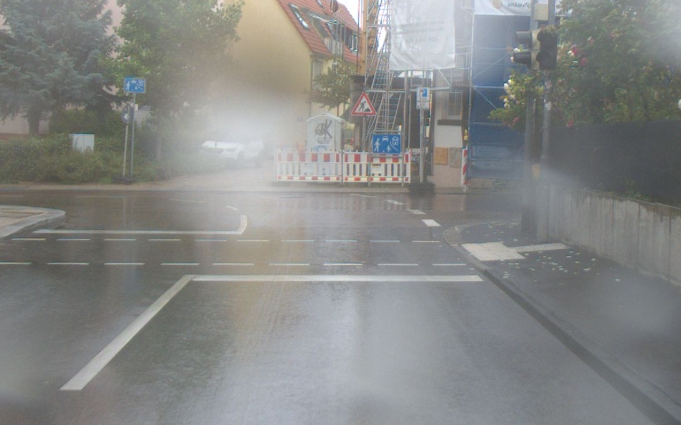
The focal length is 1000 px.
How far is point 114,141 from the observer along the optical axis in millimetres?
35273

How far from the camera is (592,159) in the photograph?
1337 centimetres

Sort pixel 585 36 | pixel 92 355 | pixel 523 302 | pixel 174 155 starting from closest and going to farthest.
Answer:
pixel 92 355 → pixel 523 302 → pixel 585 36 → pixel 174 155

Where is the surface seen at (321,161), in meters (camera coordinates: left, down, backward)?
(0.60, -1.56, -31.86)

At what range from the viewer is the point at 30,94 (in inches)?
1353

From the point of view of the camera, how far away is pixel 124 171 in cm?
3303

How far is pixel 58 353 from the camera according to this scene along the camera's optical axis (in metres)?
7.57

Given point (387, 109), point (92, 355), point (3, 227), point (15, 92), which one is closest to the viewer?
point (92, 355)

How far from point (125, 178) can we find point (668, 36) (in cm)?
2440

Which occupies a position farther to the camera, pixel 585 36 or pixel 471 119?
pixel 471 119

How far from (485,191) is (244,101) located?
3075 cm

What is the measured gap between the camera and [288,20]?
57.0 metres

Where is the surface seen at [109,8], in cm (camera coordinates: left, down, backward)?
(1003, -847, -4354)

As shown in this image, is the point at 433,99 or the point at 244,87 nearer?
the point at 433,99

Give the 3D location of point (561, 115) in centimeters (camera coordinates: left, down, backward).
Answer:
(-337, -141, -1516)

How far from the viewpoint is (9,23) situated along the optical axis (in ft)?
119

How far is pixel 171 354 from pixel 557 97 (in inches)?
368

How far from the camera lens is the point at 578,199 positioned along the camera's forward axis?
543 inches

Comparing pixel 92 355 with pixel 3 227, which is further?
pixel 3 227

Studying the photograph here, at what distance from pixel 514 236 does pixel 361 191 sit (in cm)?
1430

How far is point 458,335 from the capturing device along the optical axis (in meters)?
8.26

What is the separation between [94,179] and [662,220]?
2530 cm

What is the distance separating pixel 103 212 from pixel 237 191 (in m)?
5.41
